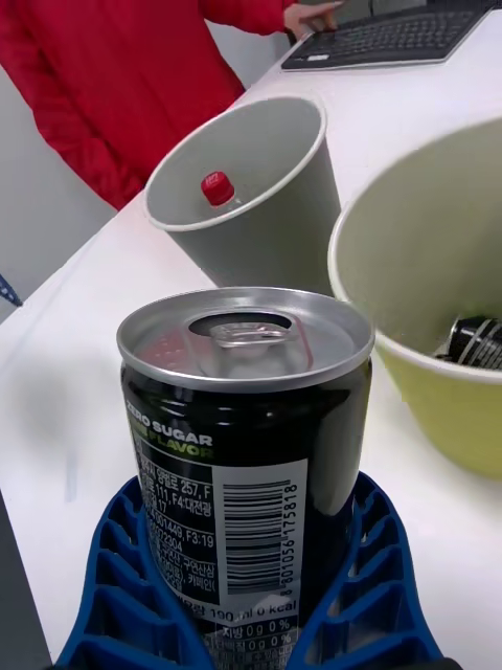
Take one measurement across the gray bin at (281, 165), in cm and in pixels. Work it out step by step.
Physical size ≈ 21.3 cm
Opposite edges: (147, 183), (338, 198)
Apparent size = √((338 − 147)² + (198 − 183)²) = 192 px
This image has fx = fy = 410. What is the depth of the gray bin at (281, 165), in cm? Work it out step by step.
Distance = focal length × physical size ÷ apparent size = 410 × 21.3 ÷ 192 = 45.5 cm
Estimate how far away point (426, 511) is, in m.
0.363
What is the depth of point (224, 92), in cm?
107.5
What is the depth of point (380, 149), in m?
0.682
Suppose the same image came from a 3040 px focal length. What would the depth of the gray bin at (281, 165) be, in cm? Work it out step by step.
Distance = focal length × physical size ÷ apparent size = 3040 × 21.3 ÷ 192 = 337.2 cm
